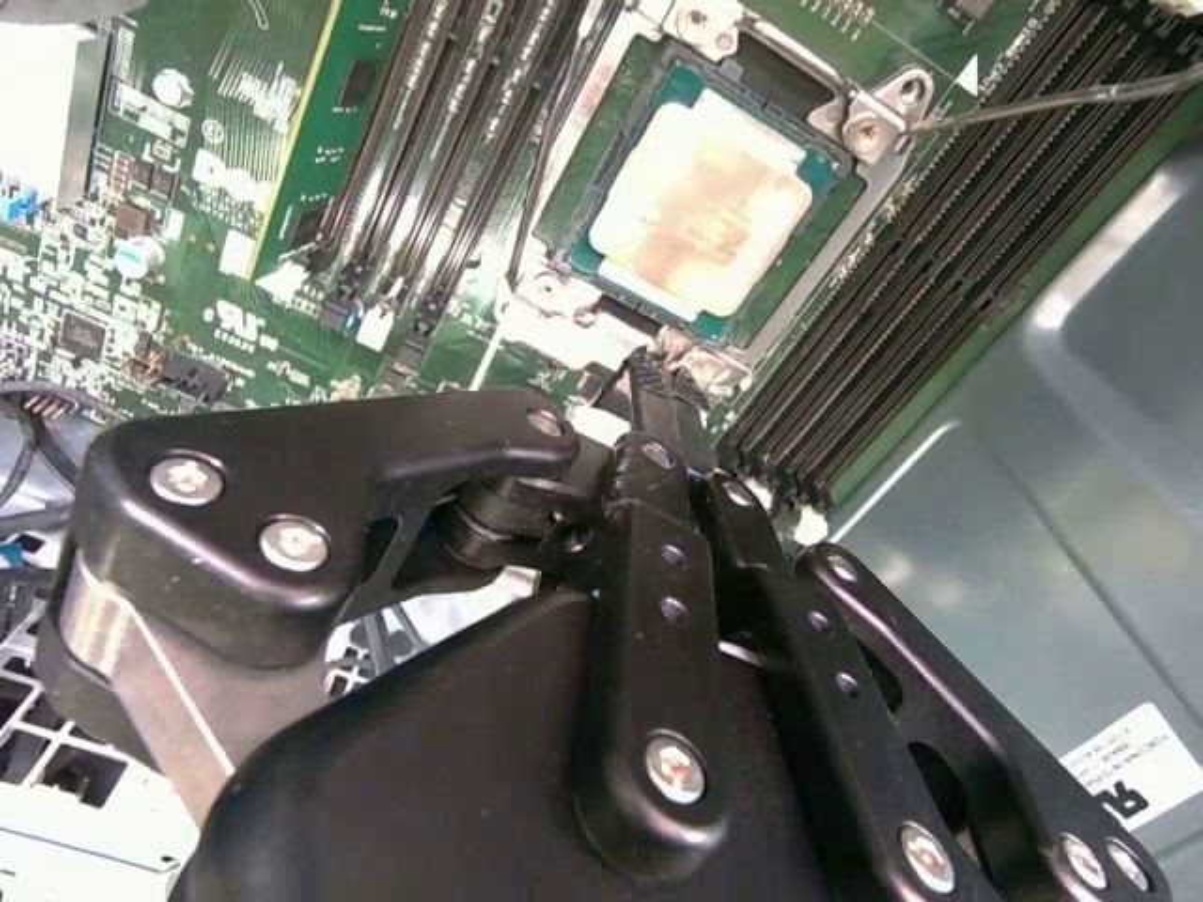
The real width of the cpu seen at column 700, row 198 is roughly 0.04 m.
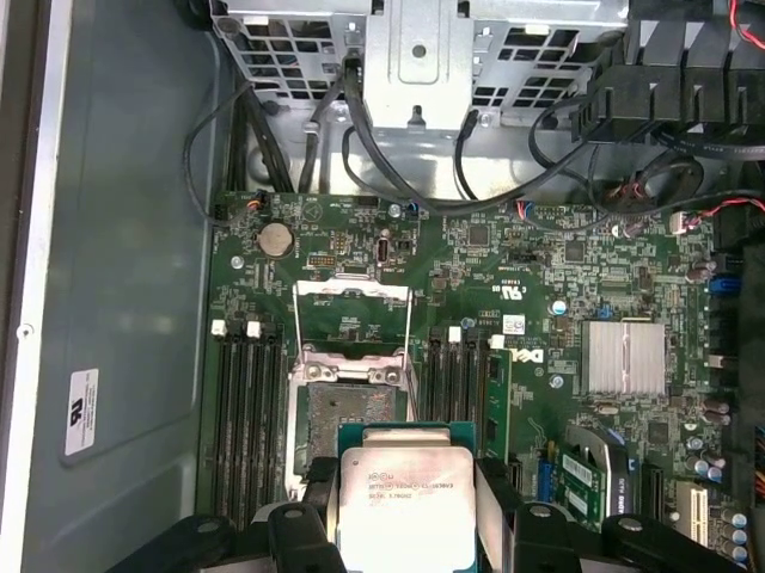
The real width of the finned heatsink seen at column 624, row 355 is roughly 0.05 m.
